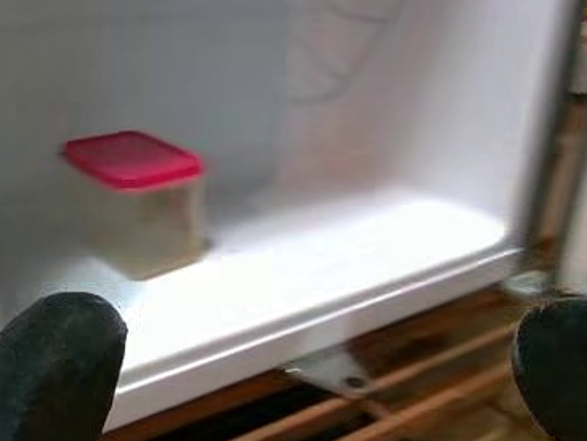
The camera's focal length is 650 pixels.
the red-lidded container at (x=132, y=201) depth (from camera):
39.3 centimeters
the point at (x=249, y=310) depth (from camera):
38.3 centimeters
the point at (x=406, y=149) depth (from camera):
54.7 centimeters
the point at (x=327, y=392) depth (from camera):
41.1 centimeters
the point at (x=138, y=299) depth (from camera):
38.4 centimeters
